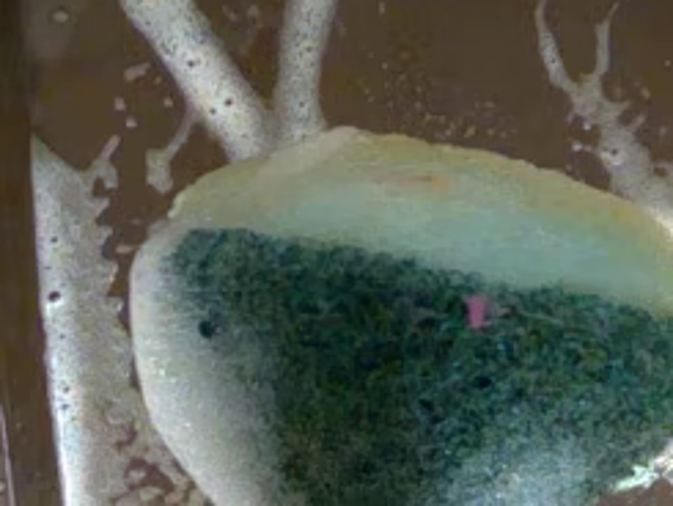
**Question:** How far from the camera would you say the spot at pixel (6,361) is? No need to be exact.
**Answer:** Maybe 0.22 meters.

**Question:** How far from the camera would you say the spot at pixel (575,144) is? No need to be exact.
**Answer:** Maybe 0.22 meters.

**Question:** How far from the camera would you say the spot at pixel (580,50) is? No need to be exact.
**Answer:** Maybe 0.21 meters.

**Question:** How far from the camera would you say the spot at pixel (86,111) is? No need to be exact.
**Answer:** Maybe 0.21 meters.

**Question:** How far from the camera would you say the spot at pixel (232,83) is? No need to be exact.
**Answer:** Maybe 0.21 meters.

